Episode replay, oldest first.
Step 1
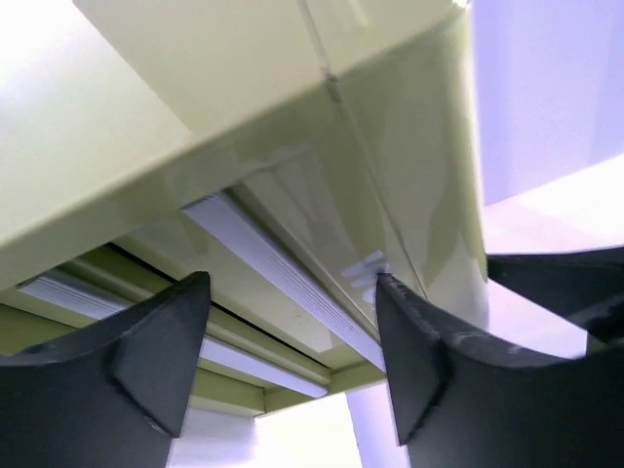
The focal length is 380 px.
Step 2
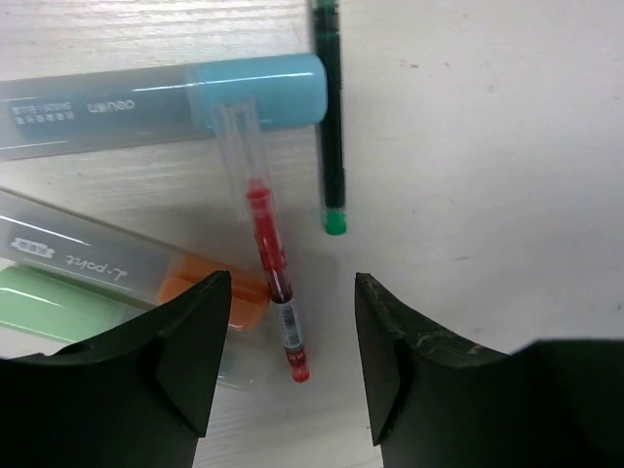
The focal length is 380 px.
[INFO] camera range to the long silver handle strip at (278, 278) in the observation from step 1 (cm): 13.8
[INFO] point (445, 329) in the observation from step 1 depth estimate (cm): 8.7
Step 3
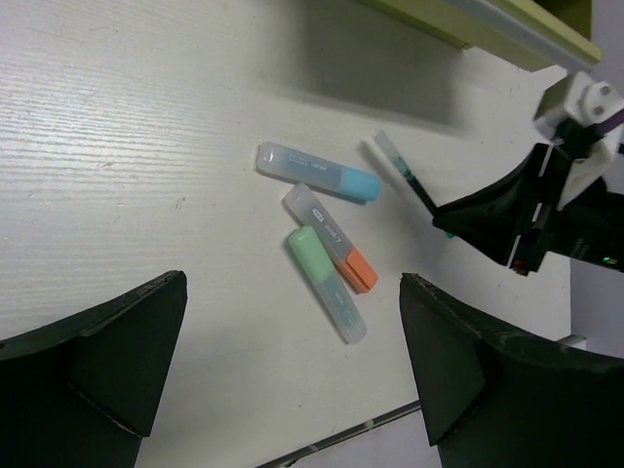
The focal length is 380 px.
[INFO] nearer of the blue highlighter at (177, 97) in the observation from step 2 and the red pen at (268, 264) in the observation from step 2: blue highlighter
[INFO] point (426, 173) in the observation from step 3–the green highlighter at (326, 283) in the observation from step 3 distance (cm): 18.3
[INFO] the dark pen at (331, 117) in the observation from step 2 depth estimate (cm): 14.2
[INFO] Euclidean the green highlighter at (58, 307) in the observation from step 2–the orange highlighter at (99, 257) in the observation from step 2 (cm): 2.5
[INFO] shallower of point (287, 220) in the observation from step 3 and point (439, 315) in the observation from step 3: point (439, 315) in the observation from step 3
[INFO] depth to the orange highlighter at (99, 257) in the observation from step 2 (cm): 14.3
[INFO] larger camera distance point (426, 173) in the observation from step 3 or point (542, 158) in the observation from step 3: point (426, 173) in the observation from step 3
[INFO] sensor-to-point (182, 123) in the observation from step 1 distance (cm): 8.7
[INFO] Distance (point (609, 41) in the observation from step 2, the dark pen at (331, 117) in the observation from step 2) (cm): 12.5
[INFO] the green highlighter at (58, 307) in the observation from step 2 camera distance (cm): 14.5
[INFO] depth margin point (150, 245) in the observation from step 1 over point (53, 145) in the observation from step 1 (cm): 2.9
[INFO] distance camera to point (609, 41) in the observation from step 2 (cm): 15.9
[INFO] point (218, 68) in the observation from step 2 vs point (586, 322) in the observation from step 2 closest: point (218, 68) in the observation from step 2
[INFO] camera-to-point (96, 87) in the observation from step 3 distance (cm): 23.1
